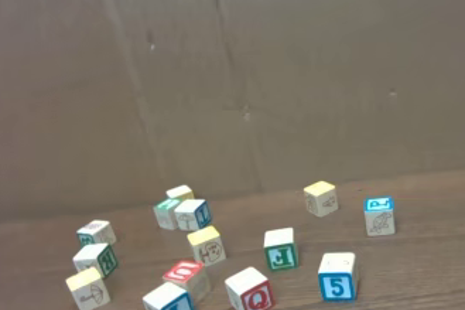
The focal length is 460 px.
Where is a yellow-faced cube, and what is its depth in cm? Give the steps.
Pixel: (204, 239)
Edges: (201, 230), (213, 263)
Size in pixels = √((213 - 201)² + (263 - 230)²) = 35 px
Real size ≈ 3.8 cm
Distance = focal length · real size / size in pixels = 460 · 3.8 / 35 = 49.9 cm
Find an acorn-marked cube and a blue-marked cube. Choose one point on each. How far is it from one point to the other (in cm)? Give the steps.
Acorn-marked cube: pixel (252, 297), depth ≈ 39.9 cm
Blue-marked cube: pixel (339, 279), depth ≈ 39.5 cm
Offset in the image plane ≈ 7.8 cm
Depth offset = 39.9 - 39.5 = 0.4 cm
Straight-line distance = √(offset in the image plane² + depth offset²) = √(7.8² + 0.4²) = 7.8 cm
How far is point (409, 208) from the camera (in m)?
0.531
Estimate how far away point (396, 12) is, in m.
0.530
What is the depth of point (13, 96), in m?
0.648
